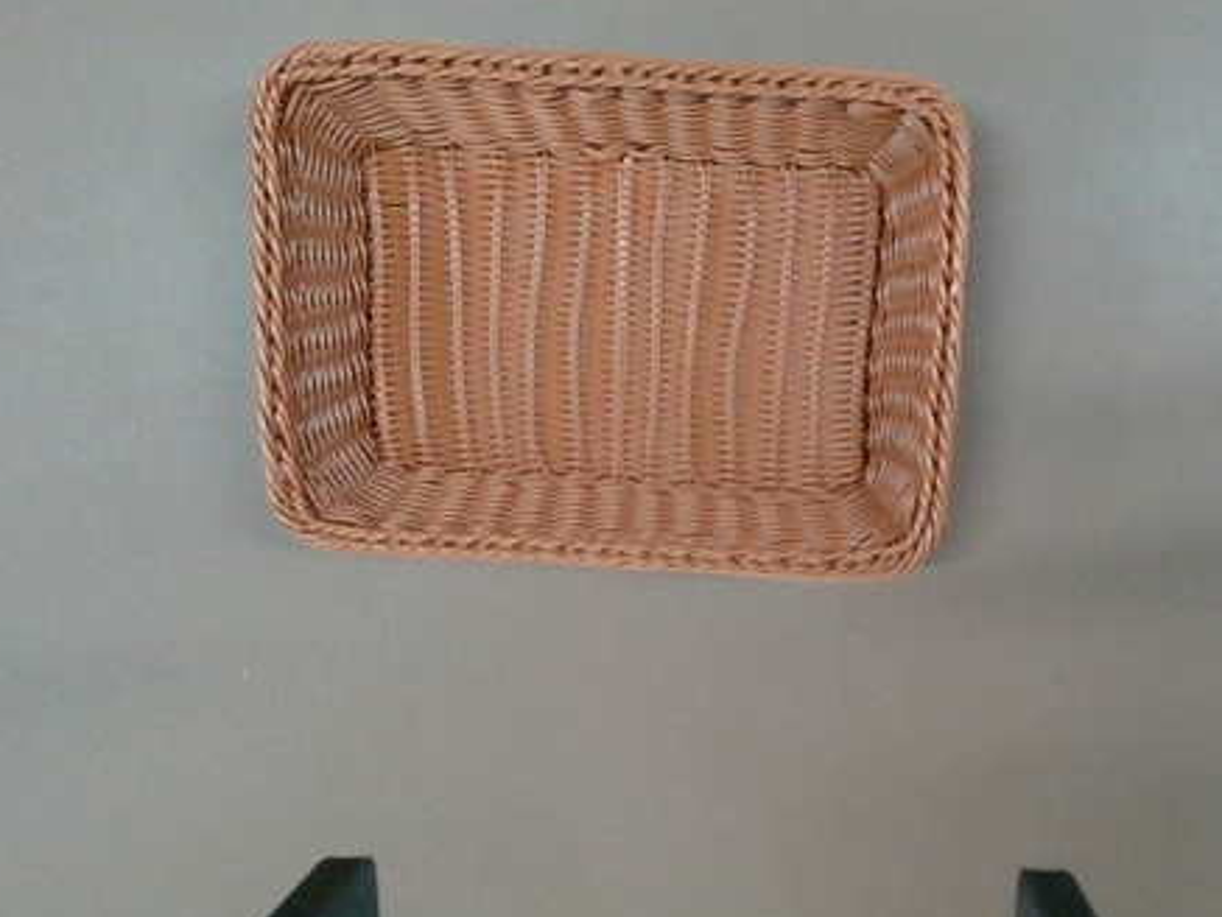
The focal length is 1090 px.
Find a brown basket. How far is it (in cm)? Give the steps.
Location: (611, 311)
Edges: (257, 292), (960, 330)
Apparent size = sqrt((960 - 257)^2 + (330 - 292)^2) = 704 px
True size: about 34.8 cm
Distance from the camera = focal length * true size / apparent size = 1090 * 34.8 / 704 = 53.9 cm
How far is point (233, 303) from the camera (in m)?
0.588
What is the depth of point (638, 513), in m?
0.582
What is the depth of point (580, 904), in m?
0.654
